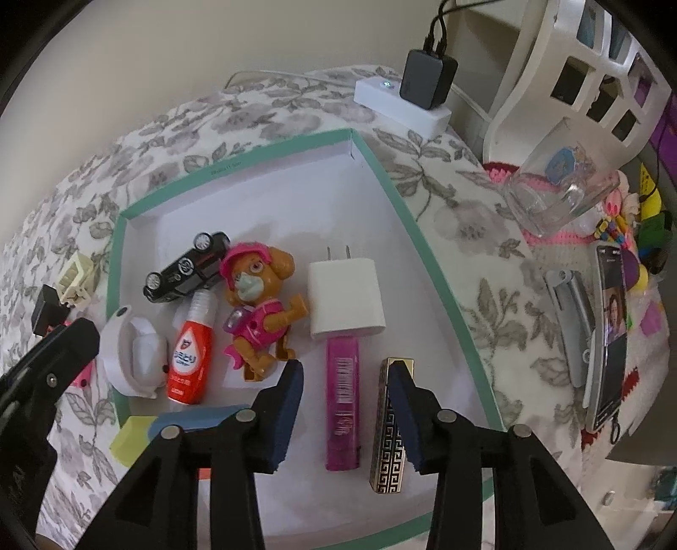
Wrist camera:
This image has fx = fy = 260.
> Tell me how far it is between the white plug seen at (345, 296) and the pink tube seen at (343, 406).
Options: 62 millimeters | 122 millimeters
62 millimeters
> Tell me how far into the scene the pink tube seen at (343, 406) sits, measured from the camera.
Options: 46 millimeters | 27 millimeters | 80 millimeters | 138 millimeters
138 millimeters
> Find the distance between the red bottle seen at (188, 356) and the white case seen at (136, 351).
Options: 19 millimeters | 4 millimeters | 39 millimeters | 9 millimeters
39 millimeters
